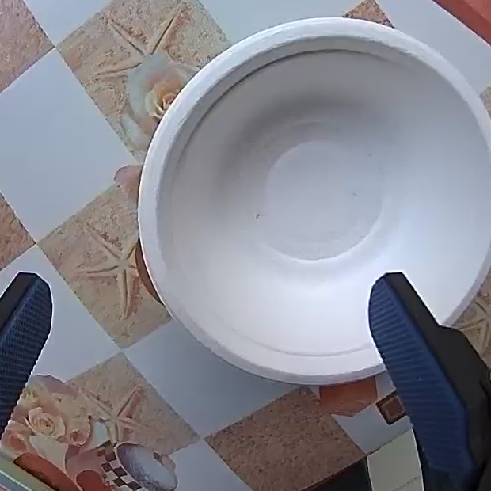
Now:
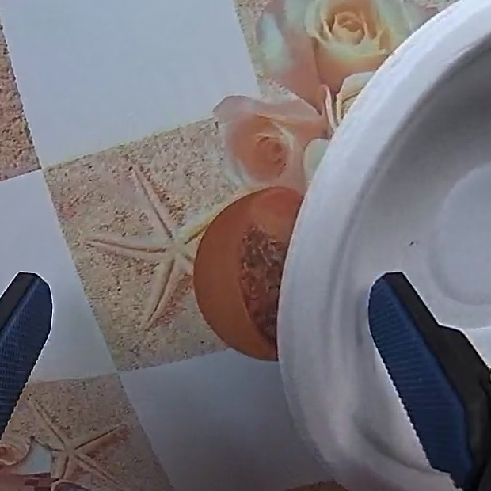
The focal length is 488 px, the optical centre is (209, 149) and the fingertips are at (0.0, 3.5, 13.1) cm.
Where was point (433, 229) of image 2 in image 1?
[266, 203]
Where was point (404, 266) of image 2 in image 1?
[257, 231]
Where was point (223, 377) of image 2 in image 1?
[181, 334]
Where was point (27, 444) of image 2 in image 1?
[88, 423]
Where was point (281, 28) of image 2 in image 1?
[134, 118]
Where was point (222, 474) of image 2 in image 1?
[214, 404]
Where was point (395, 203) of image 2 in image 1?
[229, 196]
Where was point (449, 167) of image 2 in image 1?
[260, 162]
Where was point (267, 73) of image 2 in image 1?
[135, 147]
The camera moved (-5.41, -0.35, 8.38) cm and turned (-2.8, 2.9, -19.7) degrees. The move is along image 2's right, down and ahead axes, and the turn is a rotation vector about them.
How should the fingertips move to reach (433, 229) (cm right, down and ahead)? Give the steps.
Same point in image 1: (266, 203)
Lens distortion: too large to triangulate
Estimated depth ~ 12.3 cm
Right of the camera ~ 6.2 cm
Down from the camera ~ 2.2 cm
Offset = (right, down, depth) - fingertips = (6.2, 2.2, 12.3) - (0.0, 3.5, 13.1) = (6.2, -1.3, -0.8) cm
Is that point where the fingertips would close? no
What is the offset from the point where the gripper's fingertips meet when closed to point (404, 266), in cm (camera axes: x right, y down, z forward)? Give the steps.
Same point in image 1: (257, 231)
Lens distortion: noticeable, but triangulation still works here
Corrected for the turn = (257, 231) rotated by (2.8, -2.9, 19.7) degrees = (206, 214)
Shift in x = 206 - 404 = -198 px
Pixels from centre = 206 - 209 = -3 px
Depth = (focal length * move right - pixels from centre * move ahead) / shift = (488 * (-5.41) - (-3) * 8.38) / (-198) = (-2640.08 - (-25.14)) / (-198) = -2614.94 / (-198) = 13.2 cm
Right of the camera ~ 5.7 cm
Down from the camera ~ 3.4 cm
Offset = (right, down, depth) - fingertips = (5.7, 3.4, 13.2) - (0.0, 3.5, 13.1) = (5.7, -0.1, 0.1) cm
Is that point where the fingertips would close? no
